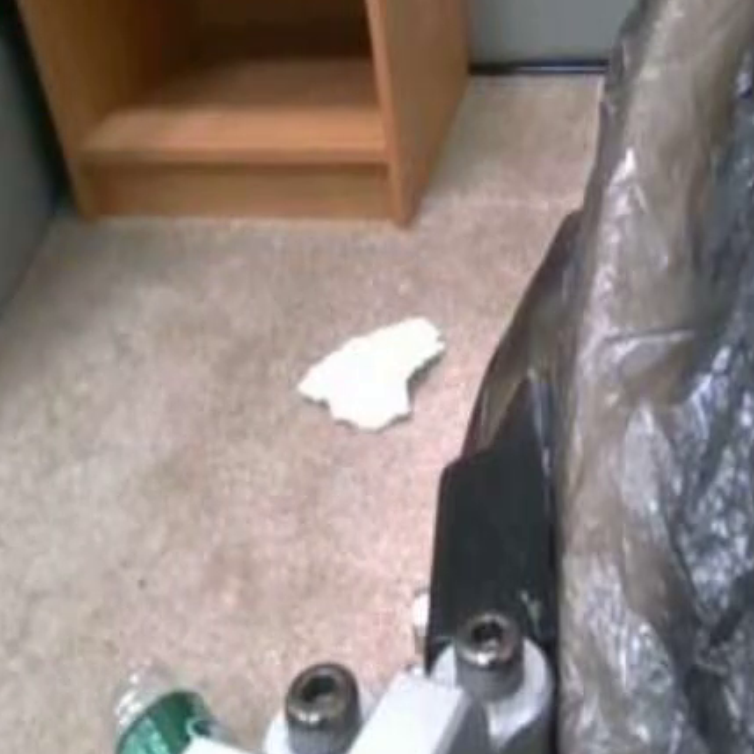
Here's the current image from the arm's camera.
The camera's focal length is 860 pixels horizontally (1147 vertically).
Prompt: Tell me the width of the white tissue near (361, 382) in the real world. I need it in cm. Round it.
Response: Just about 8 cm.

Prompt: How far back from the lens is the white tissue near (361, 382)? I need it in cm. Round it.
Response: It's roughly 75 cm from the lens.

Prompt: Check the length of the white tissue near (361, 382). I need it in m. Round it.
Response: around 0.11 m

